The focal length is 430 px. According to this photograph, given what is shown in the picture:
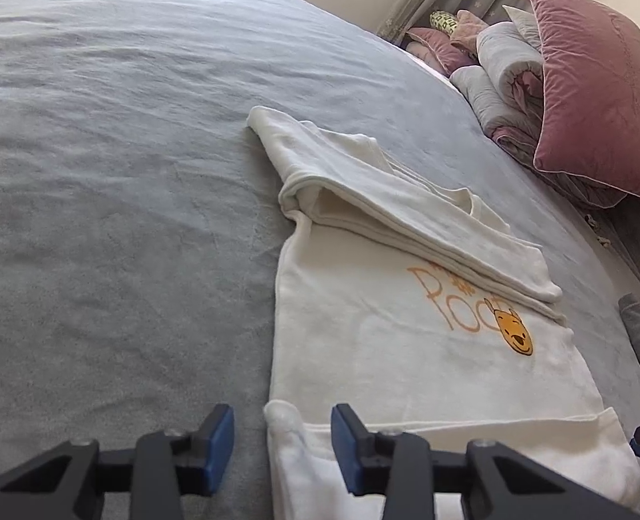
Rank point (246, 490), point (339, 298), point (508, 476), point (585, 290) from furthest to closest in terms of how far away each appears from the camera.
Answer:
1. point (585, 290)
2. point (339, 298)
3. point (246, 490)
4. point (508, 476)

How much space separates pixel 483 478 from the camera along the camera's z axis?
0.074m

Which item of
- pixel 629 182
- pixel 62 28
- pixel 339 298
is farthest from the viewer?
pixel 629 182

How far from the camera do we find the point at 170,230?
0.216 m

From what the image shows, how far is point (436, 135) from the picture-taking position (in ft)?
2.245

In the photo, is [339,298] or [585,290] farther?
[585,290]

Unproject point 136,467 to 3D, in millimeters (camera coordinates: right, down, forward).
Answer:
(-37, 42, 74)

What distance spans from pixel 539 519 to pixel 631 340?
716mm

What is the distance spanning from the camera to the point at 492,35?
1.177 meters

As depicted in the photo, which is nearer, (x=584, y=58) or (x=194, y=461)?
(x=194, y=461)

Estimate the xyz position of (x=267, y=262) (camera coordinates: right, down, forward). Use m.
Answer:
(-0.029, 0.001, 0.239)

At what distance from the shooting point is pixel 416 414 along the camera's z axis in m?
0.210

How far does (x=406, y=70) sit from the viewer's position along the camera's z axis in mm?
1061

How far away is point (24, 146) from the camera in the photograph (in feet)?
0.664

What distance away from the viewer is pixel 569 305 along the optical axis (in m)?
0.484

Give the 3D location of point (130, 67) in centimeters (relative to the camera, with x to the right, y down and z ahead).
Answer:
(-16.7, -18.1, 33.6)

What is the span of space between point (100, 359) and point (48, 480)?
8.4 centimetres

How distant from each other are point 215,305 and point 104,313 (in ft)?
0.176

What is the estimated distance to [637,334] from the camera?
56.3 cm

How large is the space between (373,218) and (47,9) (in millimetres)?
445

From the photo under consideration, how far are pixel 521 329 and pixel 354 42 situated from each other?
0.883m

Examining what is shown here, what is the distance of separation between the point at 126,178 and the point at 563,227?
78.4 cm

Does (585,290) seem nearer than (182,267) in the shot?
No
